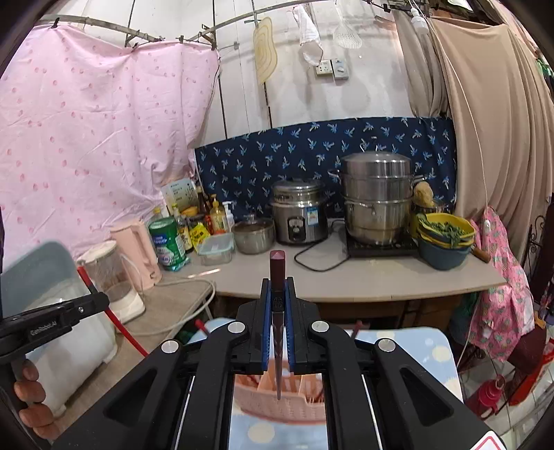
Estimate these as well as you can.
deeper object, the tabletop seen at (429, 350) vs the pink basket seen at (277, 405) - The tabletop.
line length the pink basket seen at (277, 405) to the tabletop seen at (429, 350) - 372 millimetres.
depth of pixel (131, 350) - 392 millimetres.
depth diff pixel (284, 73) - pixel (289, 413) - 699 millimetres.
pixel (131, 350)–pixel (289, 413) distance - 415 millimetres.
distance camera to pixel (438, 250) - 558 millimetres.
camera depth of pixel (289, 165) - 1058 millimetres.
